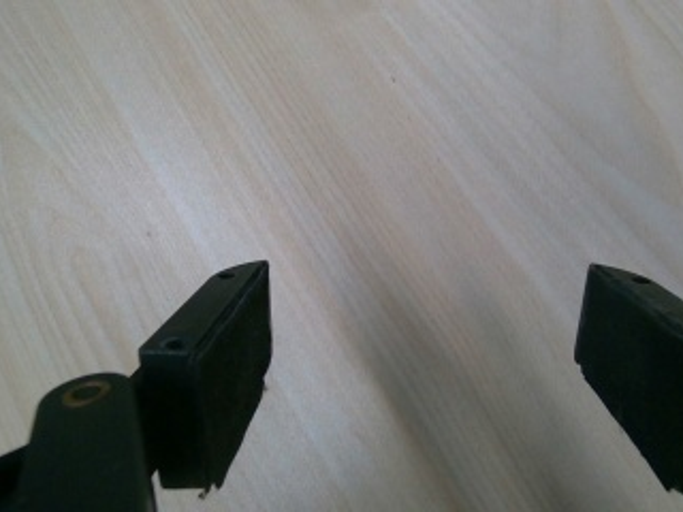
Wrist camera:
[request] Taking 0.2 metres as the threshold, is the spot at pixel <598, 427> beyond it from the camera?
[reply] no
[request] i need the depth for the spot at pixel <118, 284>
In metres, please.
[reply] 0.157 metres
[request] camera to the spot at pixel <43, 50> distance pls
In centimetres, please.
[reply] 17.1 centimetres
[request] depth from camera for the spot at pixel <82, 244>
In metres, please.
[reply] 0.160 metres
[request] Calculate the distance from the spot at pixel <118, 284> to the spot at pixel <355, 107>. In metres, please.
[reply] 0.096 metres
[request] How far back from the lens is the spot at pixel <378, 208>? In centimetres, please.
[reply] 14.6 centimetres
